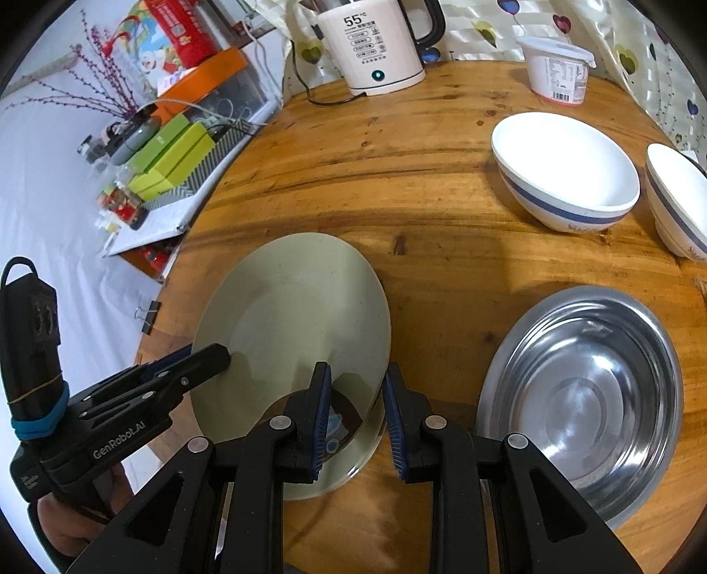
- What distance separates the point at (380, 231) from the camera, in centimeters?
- Roughly 21.8 centimeters from the viewpoint.
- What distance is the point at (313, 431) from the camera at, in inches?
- Depth: 3.0 inches.
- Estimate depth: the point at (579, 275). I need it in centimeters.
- The camera is 13.9 centimeters from the point at (579, 275).
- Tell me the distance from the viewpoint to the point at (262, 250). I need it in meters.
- 0.180 meters from the camera.
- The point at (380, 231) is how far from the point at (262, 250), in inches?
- About 3.8 inches, straight-line.
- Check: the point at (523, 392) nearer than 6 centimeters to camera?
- no
